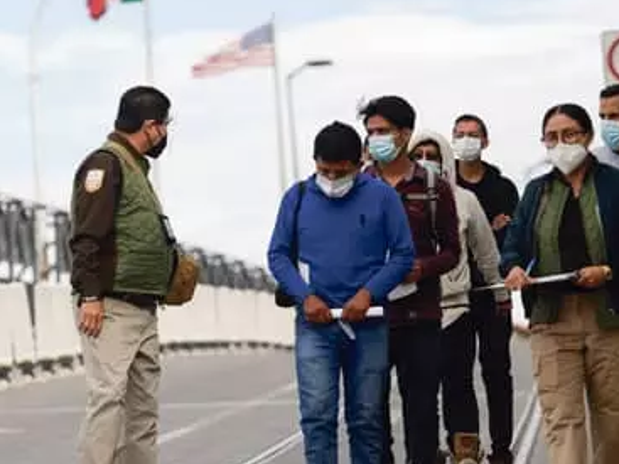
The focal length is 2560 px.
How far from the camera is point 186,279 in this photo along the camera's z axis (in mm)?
12116

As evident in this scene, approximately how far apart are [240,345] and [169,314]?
39.3ft

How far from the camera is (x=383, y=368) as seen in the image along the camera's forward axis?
11.6 meters

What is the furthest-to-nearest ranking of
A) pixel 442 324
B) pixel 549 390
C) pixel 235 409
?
pixel 235 409
pixel 442 324
pixel 549 390

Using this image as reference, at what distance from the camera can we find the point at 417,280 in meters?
12.0

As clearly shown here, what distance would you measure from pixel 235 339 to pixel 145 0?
800 centimetres

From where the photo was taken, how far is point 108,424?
11768 mm

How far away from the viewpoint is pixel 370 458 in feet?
37.9

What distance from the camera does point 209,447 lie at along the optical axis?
18132 millimetres

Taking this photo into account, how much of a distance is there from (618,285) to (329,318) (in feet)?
4.78

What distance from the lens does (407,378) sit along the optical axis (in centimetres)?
1207

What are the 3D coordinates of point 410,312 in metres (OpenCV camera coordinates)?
(0.48, 0.38, 12.01)

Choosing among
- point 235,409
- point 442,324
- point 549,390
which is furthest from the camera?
point 235,409

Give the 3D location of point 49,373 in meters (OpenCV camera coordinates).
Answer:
(-3.43, 1.87, 33.77)

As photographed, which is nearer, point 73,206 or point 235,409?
point 73,206

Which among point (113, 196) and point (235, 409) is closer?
point (113, 196)

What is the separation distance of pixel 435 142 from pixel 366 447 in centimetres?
203

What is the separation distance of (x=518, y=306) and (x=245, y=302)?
21.7ft

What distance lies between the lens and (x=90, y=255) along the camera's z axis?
11.7 metres

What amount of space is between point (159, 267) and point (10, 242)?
32430 mm

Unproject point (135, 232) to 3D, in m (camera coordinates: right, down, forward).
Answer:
(-0.81, 0.00, 11.89)

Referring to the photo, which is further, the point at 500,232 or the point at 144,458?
the point at 500,232

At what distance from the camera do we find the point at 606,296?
10.5m
